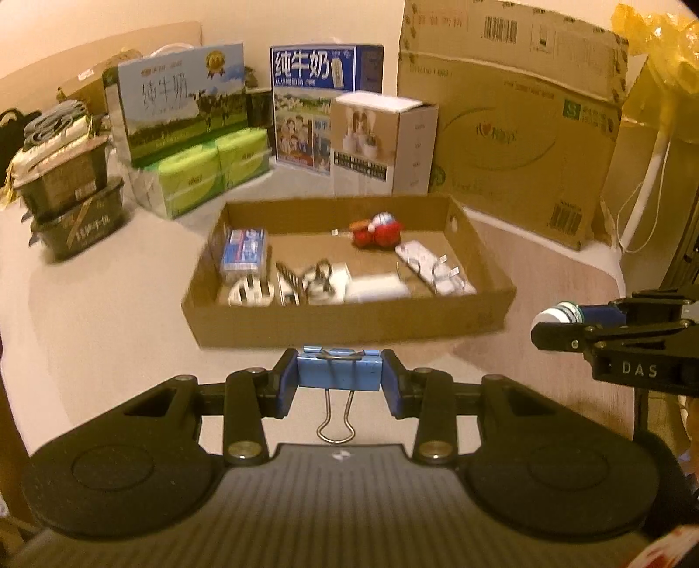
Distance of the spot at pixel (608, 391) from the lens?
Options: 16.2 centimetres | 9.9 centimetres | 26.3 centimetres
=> 26.3 centimetres
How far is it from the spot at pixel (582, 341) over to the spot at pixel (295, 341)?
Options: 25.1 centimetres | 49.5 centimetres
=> 25.1 centimetres
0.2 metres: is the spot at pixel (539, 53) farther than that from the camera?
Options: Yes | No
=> Yes
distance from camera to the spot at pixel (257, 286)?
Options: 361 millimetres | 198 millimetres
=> 361 millimetres
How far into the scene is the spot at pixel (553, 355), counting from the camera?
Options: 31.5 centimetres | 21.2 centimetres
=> 31.5 centimetres
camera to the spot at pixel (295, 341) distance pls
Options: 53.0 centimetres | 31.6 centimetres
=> 31.6 centimetres
